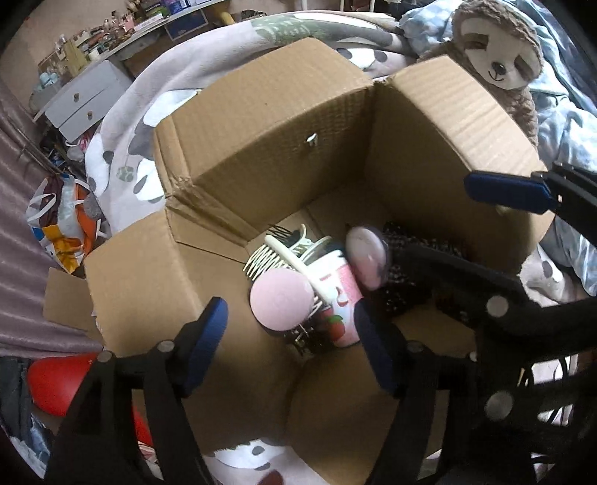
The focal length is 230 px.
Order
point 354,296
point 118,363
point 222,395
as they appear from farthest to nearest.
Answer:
point 354,296, point 222,395, point 118,363

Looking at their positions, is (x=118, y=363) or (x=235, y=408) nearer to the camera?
(x=118, y=363)

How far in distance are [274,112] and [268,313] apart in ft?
0.52

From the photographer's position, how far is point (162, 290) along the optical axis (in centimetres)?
12.4

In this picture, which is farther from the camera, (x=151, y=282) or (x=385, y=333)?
(x=151, y=282)

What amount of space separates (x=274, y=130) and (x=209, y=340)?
126 millimetres

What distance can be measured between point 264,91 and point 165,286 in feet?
0.49

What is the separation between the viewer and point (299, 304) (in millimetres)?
191

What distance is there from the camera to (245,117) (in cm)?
13.9

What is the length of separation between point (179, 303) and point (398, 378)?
0.391 feet

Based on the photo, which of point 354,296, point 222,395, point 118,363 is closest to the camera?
point 118,363

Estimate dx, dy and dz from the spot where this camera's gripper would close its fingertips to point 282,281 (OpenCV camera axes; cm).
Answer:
(-0.8, -0.2, 6.6)

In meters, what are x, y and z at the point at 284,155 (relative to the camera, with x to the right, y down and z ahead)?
(-0.006, -0.066, 0.164)

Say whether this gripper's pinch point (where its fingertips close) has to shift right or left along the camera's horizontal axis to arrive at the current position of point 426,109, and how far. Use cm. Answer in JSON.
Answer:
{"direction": "right", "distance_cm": 8.4}

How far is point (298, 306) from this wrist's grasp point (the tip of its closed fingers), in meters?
0.06

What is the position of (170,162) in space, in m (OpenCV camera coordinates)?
(-0.089, -0.059, 0.145)

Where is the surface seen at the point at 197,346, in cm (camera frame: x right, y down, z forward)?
(-3.7, 4.1, 7.9)

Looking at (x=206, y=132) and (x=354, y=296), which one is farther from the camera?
(x=354, y=296)

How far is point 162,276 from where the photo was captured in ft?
0.41

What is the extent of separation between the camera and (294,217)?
26.3 centimetres

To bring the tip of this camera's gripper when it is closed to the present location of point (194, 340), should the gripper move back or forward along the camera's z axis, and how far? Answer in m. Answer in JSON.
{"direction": "back", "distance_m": 0.050}

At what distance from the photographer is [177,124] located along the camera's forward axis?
0.15 metres

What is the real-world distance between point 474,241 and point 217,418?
21.0cm

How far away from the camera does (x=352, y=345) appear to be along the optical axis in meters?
0.21

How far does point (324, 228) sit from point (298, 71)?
167 mm

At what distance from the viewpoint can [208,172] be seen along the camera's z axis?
0.14m

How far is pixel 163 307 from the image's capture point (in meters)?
0.12
